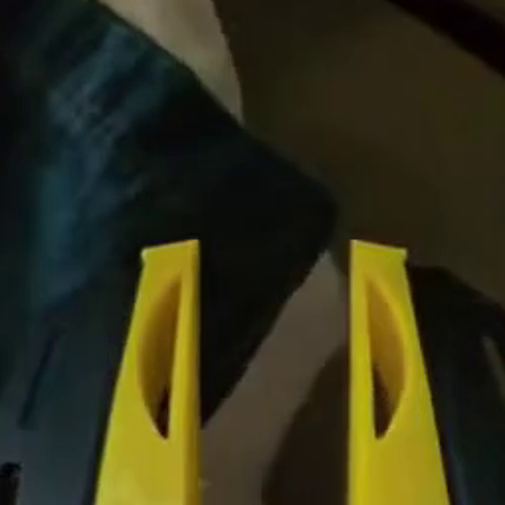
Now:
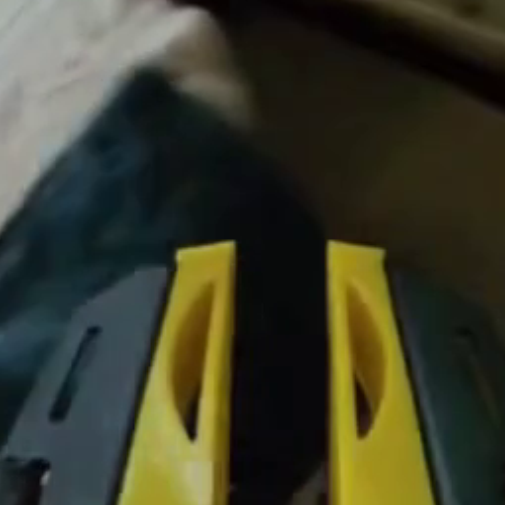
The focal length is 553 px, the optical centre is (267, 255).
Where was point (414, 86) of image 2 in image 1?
out of view
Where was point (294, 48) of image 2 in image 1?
out of view
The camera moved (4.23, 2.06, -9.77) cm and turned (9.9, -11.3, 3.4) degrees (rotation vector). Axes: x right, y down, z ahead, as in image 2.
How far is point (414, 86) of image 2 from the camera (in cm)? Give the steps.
Match in image 1: out of view, so can't triangulate
Depth by eye ≈ 126.8 cm
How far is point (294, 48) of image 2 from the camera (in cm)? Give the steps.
Match in image 1: out of view, so can't triangulate
Depth by eye ≈ 148.8 cm
